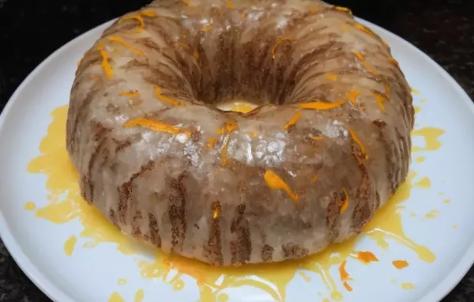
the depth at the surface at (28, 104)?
It's roughly 71.5 cm from the lens.
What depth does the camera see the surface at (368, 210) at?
Roughly 60.5 cm.
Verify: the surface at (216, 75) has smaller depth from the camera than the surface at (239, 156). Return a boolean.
False
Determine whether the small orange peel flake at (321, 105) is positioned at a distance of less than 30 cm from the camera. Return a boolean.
False
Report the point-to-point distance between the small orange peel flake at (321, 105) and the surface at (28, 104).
My estimate is 24.6 cm.
